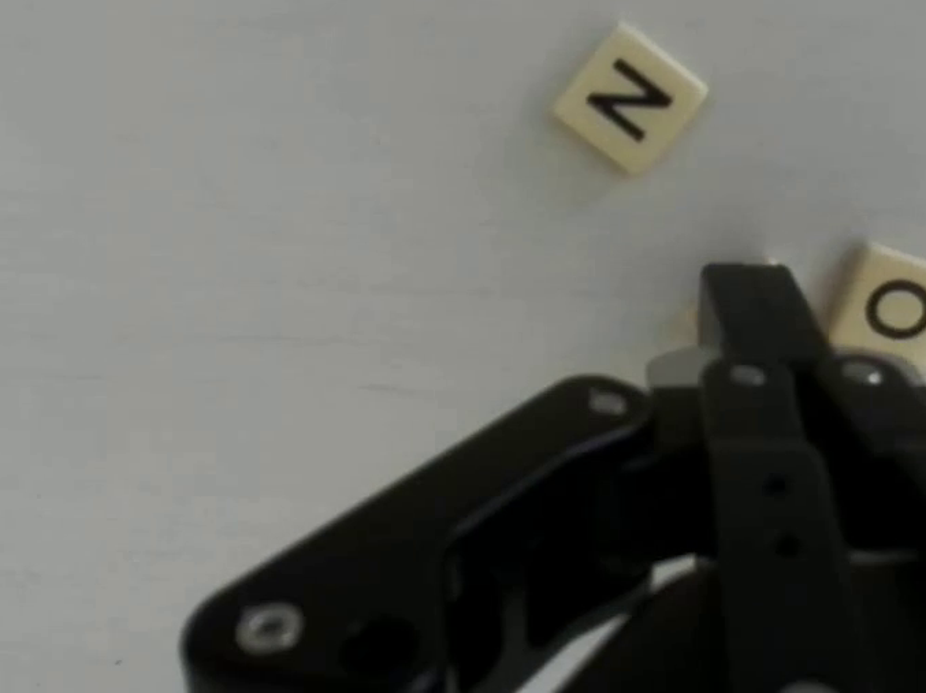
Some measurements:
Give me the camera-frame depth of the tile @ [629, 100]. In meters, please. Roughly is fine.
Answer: 0.16m
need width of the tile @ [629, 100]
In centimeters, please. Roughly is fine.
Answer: 2cm
